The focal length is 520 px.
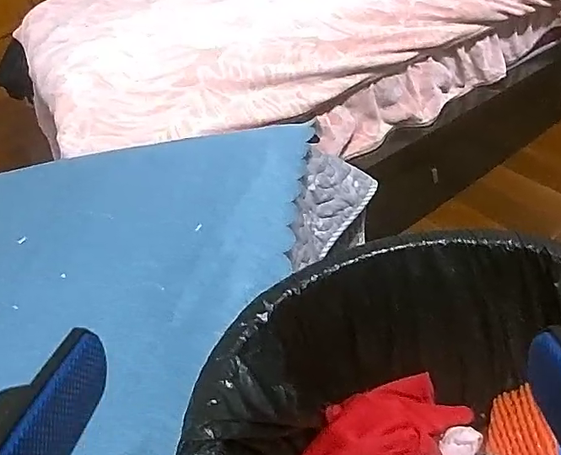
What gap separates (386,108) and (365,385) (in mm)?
717

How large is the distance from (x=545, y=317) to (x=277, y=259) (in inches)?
9.57

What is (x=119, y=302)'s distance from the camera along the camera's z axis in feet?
1.51

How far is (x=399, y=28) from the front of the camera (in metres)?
0.97

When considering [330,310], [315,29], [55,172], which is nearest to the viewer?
[330,310]

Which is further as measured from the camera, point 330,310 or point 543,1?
point 543,1

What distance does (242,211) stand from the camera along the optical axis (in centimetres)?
53.1

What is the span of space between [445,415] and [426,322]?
0.09m

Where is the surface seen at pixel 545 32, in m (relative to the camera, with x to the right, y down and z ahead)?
(0.719, -0.528, 1.206)

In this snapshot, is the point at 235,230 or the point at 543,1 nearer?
the point at 235,230

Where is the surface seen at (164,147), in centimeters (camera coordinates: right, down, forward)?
(-15.8, -10.7, 68.4)

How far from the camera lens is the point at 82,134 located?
801mm

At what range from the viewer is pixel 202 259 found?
482 mm

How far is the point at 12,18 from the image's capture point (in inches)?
106.91

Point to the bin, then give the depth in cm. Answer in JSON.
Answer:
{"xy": [452, 449], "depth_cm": 37.8}

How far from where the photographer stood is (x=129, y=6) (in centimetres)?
144.0

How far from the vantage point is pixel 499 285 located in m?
0.39

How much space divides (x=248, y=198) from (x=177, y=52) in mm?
480
